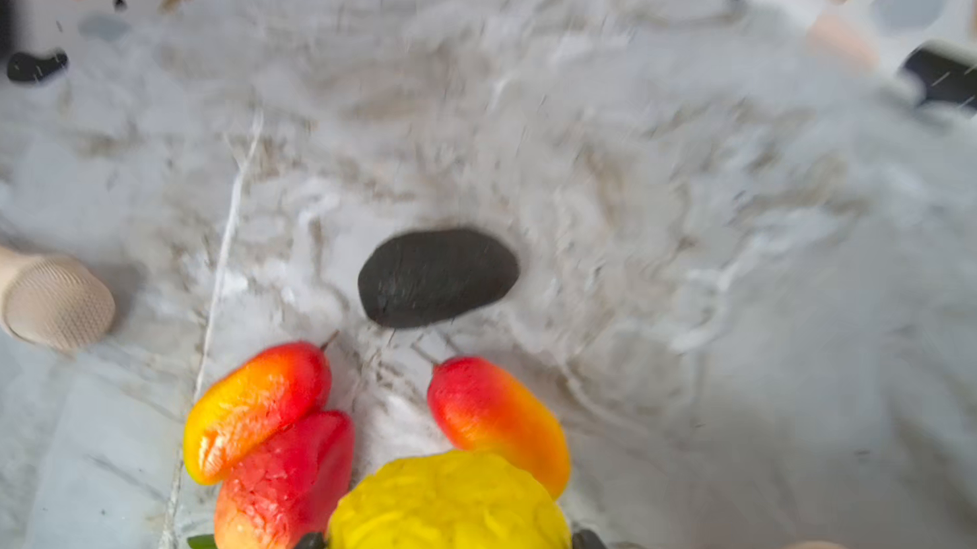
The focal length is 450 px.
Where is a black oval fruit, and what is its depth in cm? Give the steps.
Location: (433, 274)
Opposite edges: (359, 293), (513, 254)
Apparent size = sqrt((513 - 359)**2 + (293 - 254)**2) = 159 px
True size ~ 8.7 cm
Depth = focal length * true size / apparent size = 450 * 8.7 / 159 = 24.6 cm
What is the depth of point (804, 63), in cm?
33.2
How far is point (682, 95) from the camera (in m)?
0.33
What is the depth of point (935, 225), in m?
0.28
